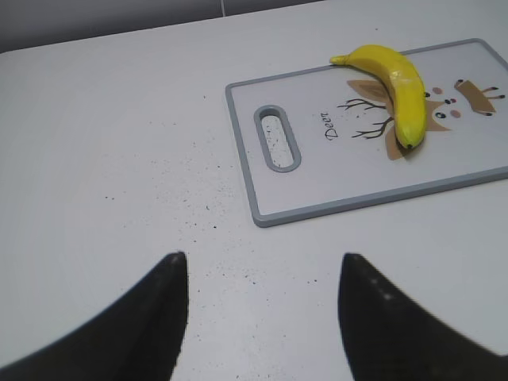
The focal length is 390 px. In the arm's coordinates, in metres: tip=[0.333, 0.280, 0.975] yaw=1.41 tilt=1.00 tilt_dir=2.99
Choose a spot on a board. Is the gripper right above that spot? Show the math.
Board: at (329, 171)
Spot straight below the gripper: below the image
Gap right in the image ~ 0.070 m
Gap up in the image ~ 0.210 m
Image right, in the arm's axes = (cos(yaw), sin(yaw)) = (cos(1.41), sin(1.41)) = (0.160, 0.987)
Image up, in the arm's axes = (-sin(yaw), cos(yaw)) = (-0.987, 0.160)
Move = gap right * image right + gap up * image up = 0.070 * (0.160, 0.987) + 0.210 * (-0.987, 0.160) = (-0.196, 0.103) m
Goal = tip + move = (0.333, 0.280) + (-0.196, 0.103) = (0.137, 0.383) m
Length of the move = sqrt((-0.196)**2 + 0.103**2) = 0.221 m
Lined up (within 0.02 m)? 0.221 >= 0.02, so no
